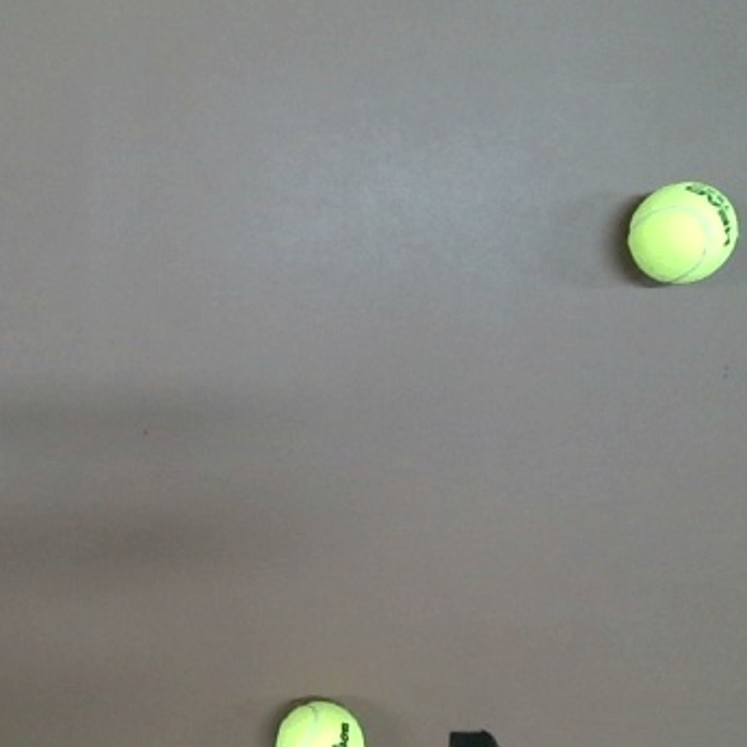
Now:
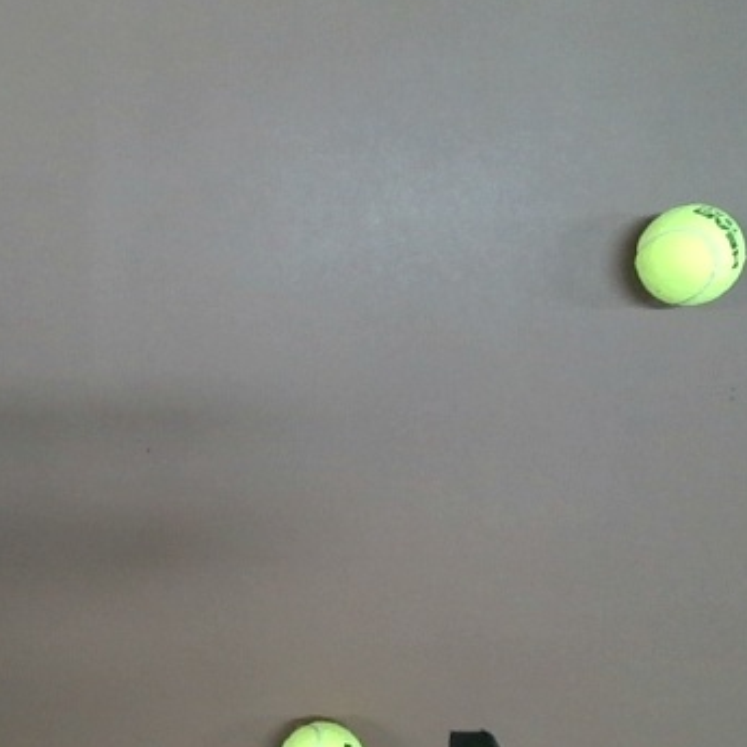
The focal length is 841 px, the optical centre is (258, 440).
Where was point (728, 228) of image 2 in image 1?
[720, 205]
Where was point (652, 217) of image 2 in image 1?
[645, 195]
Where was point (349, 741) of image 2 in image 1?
[347, 720]
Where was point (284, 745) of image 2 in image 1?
[282, 725]
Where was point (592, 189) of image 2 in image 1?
[584, 168]
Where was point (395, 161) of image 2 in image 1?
[387, 142]
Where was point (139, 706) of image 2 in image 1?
[138, 688]
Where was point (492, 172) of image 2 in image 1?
[484, 151]
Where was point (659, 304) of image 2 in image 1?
[652, 282]
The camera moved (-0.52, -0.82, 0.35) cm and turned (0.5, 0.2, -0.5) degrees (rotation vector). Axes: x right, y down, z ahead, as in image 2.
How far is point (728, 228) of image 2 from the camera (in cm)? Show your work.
In image 1: (720, 205)
Lens distortion: small
Corrected for the turn = (720, 205) rotated by (-0.5, -0.2, 0.5) degrees = (717, 217)
Parallax in x = 717 − 728 = -11 px
Pixels from centre = 717 − 258 = 459 px
Depth = (focal length × move right − pixels from centre × move ahead) ÷ parallax = (841 × (-0.52) − 459 × 0.35) ÷ (-11) = (-437.32 − 160.65) ÷ (-11) = -597.97 ÷ (-11) = 54.4 cm
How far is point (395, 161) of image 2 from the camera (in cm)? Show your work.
In image 1: (387, 142)
Lens distortion: small
Corrected for the turn = (387, 142) rotated by (-0.5, -0.2, 0.5) degrees = (386, 152)
Parallax in x = 386 − 395 = -9 px, too small to triangulate
Estimated depth ≈ 58.8 cm
